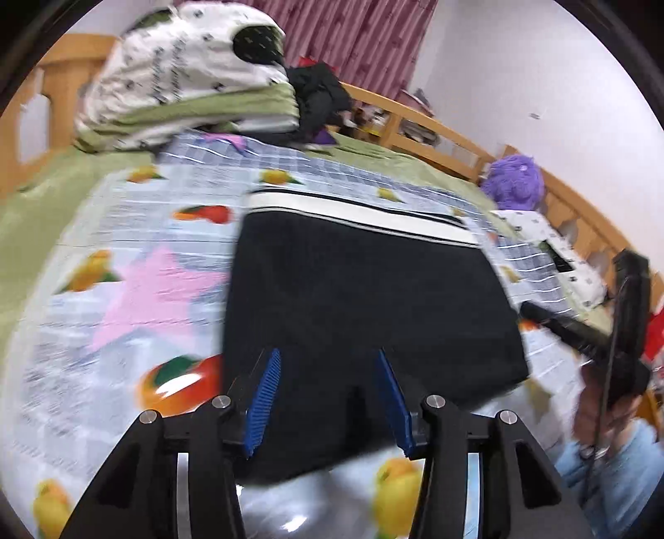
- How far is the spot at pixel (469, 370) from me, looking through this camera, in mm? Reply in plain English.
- Relative to the camera, the spot at pixel (469, 370) sits at a depth of 189 mm.
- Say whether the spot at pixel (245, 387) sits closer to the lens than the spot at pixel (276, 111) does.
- yes
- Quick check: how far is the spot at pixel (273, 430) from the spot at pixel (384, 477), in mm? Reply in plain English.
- The 3D distance between the spot at pixel (273, 430) and the spot at pixel (384, 477) comes to 84 mm.
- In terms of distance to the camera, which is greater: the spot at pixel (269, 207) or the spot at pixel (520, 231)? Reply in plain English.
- Depth comparison of the spot at pixel (269, 207) and the spot at pixel (520, 231): the farther is the spot at pixel (520, 231).
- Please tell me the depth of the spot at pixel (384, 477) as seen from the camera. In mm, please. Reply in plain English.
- The spot at pixel (384, 477) is at a depth of 138 mm.
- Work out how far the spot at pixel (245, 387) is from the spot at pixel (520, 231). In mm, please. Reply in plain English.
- As the crow flies, the spot at pixel (245, 387) to the spot at pixel (520, 231) is 1229 mm.
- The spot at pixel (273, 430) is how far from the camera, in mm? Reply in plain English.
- The spot at pixel (273, 430) has a depth from the camera of 136 mm.
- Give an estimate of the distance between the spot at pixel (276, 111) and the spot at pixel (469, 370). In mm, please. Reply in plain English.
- In the real scene, the spot at pixel (276, 111) and the spot at pixel (469, 370) are separated by 656 mm, point to point.
